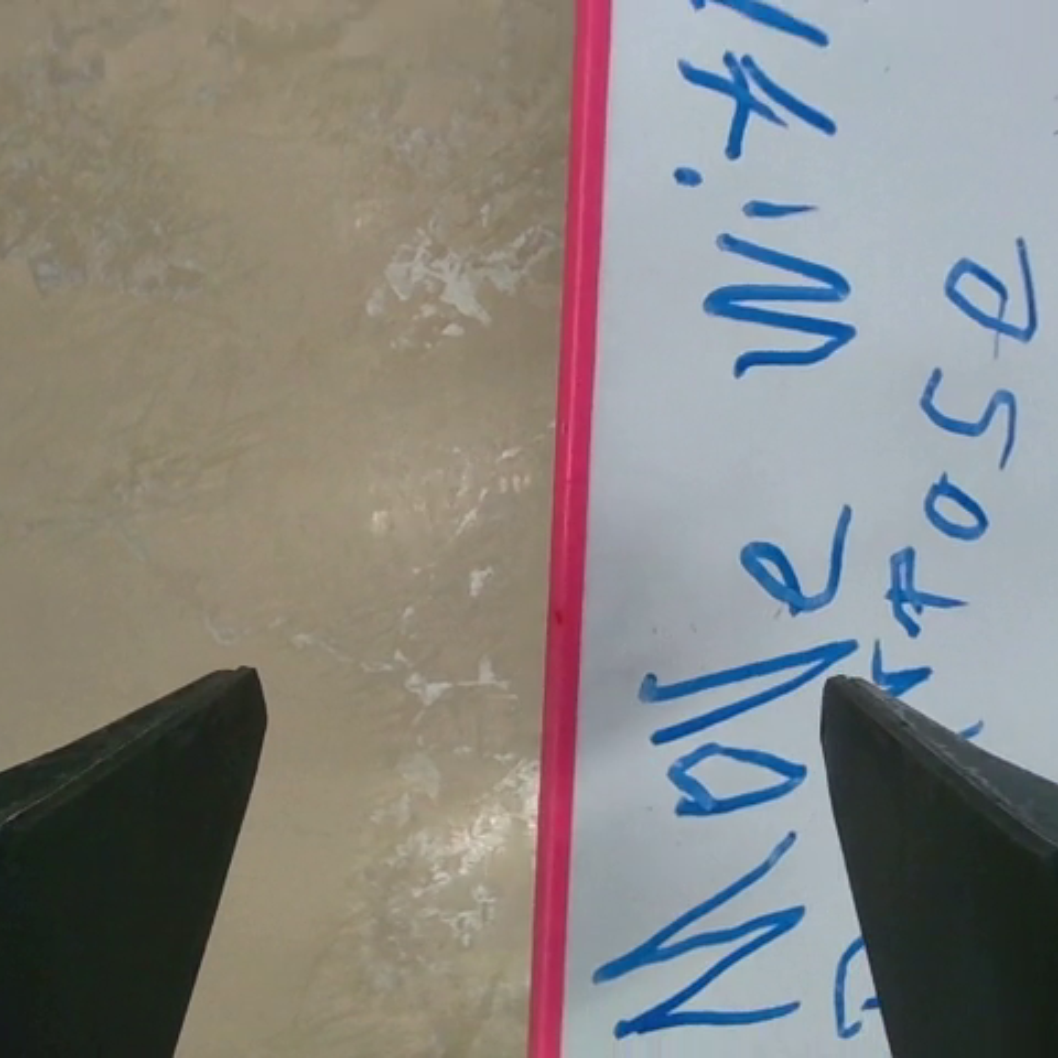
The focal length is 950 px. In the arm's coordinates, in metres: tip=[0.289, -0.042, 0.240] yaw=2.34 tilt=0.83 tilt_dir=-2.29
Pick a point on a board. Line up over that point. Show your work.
Board: at (933, 208)
Going straight down, the gripper lands at: (564, 652)
Gap right in the image ≈ 0.087 m
Gap up in the image ≈ 0.107 m
Image right, in the arm's axes = (cos(yaw), sin(yaw)) = (cos(2.34), sin(2.34)) = (-0.696, 0.718)
Image up, in the arm's axes = (-sin(yaw), cos(yaw)) = (-0.718, -0.696)
Move = gap right × image right + gap up × image up = 0.087 × (-0.696, 0.718) + 0.107 × (-0.718, -0.696) = (-0.137, -0.012) m
Goal = tip + move = (0.289, -0.042) + (-0.137, -0.012) = (0.152, -0.054) m
Distance to move = √((-0.137)² + (-0.012)²) = 0.138 m
Lined up before moving (within 0.02 m)? 0.138 ≥ 0.02, so no
